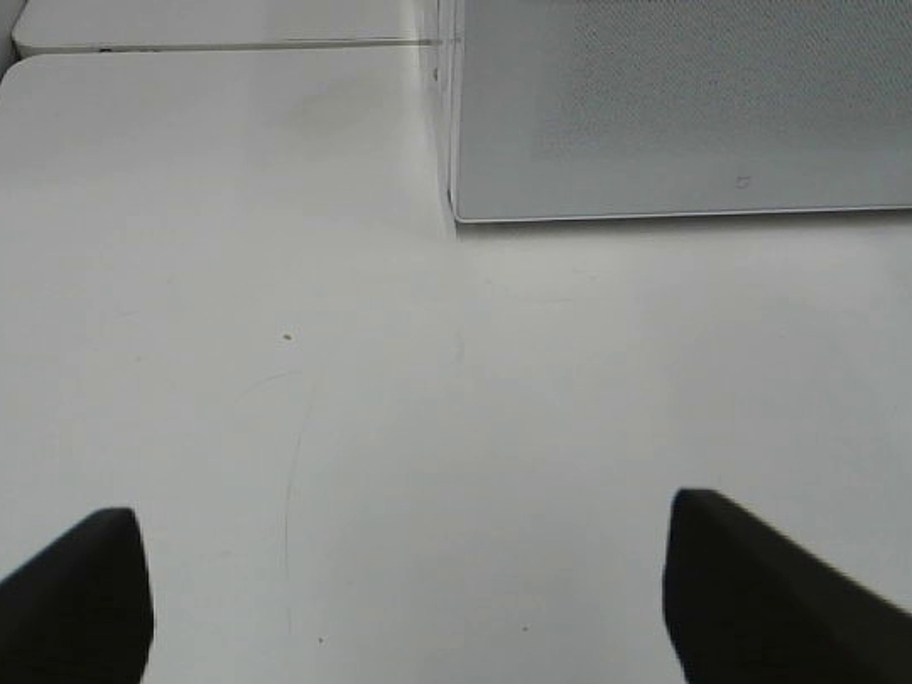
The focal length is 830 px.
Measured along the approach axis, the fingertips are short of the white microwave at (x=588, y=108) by 38.5 cm.
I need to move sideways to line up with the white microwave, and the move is 10.7 cm right.
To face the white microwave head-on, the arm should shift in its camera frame up.
